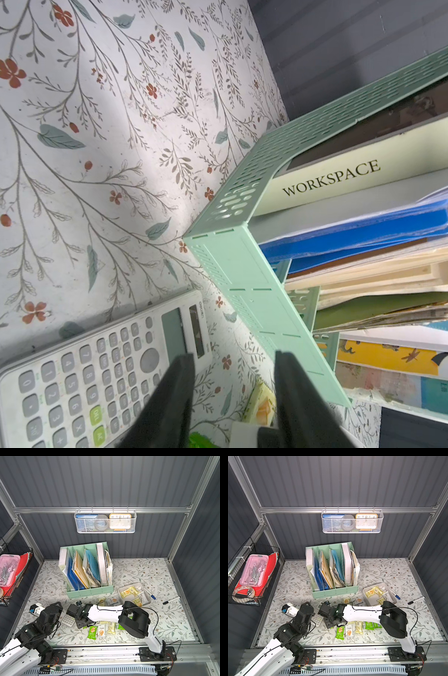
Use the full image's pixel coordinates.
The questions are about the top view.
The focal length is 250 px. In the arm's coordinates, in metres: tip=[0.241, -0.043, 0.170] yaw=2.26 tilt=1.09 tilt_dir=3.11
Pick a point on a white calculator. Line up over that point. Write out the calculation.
White calculator: at (90, 379)
Where the gripper would land: (69, 330)
Error right in the image ≈ 0.014 m
Error up in the image ≈ -0.032 m
Image right, in the arm's axes = (cos(yaw), sin(yaw)) = (cos(2.26), sin(2.26)) = (-0.636, 0.772)
Image up, in the arm's axes = (-sin(yaw), cos(yaw)) = (-0.772, -0.636)
Move = error right × image right + error up × image up = 0.014 × (-0.636, 0.772) + (-0.032) × (-0.772, -0.636) = (0.016, 0.031) m
New position = tip + move = (0.241, -0.043) + (0.016, 0.031) = (0.257, -0.012) m
Length of the move = √(0.016² + 0.031²) = 0.035 m
Already lined up (within 0.02 m)? 0.035 ≥ 0.02, so no
